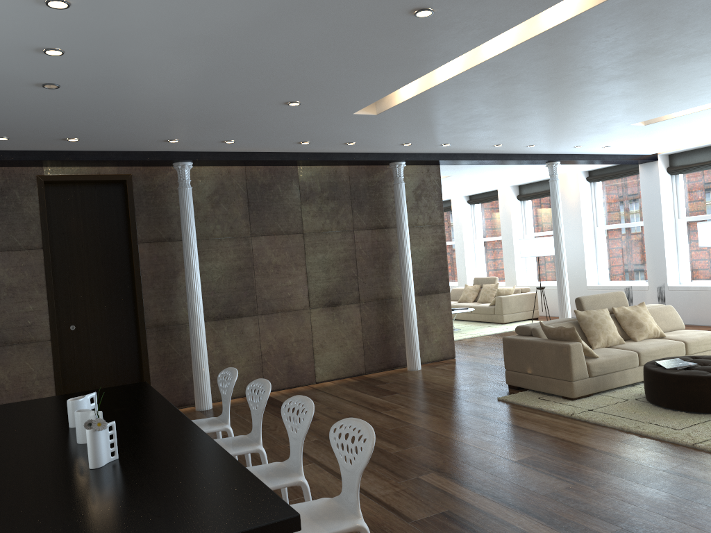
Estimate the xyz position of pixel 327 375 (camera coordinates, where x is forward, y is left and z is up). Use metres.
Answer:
(8.25, 0.38, -1.46)

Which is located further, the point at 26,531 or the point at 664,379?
the point at 664,379

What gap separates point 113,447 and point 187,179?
4.65m

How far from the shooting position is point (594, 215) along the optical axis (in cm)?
1257

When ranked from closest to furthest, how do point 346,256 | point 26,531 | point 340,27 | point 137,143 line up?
point 26,531
point 340,27
point 137,143
point 346,256

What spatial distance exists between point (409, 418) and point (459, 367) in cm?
257

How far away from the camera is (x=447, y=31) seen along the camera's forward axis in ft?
12.8

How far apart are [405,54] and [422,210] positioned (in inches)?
191

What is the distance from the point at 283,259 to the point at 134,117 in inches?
121

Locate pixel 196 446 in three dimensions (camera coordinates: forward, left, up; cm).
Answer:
(312, 81, -91)

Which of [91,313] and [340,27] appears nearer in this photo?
[340,27]

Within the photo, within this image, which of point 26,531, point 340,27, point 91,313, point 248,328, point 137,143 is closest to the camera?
point 26,531

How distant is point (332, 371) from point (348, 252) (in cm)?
163

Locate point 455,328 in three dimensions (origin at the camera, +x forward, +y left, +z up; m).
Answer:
(12.50, -2.04, -1.26)

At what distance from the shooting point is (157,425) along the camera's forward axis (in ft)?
11.9

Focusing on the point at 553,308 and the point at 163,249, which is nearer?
the point at 163,249

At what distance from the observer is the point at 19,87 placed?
4.29 metres

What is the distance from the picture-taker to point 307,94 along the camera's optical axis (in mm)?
5060

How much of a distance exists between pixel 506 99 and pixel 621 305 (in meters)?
3.20

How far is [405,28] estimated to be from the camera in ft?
12.4

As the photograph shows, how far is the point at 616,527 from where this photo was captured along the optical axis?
3.43 m

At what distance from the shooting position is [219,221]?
7629 millimetres

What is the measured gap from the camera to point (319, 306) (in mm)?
8219
